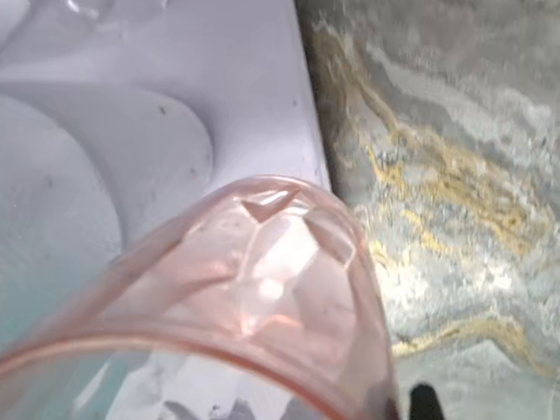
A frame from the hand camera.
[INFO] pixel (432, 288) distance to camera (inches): 9.3
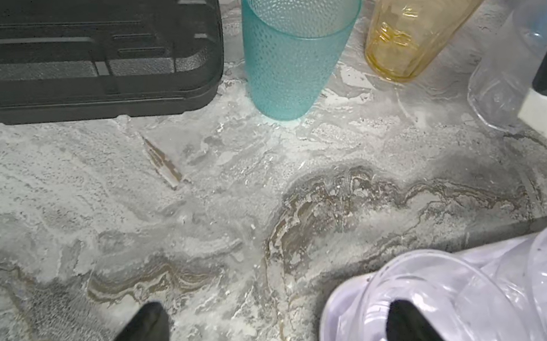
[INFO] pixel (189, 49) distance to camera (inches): 10.5
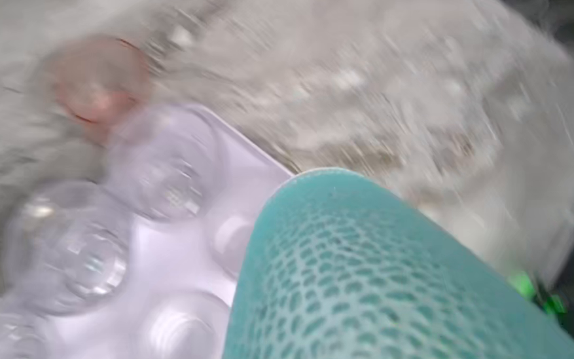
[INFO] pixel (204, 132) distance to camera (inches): 16.0
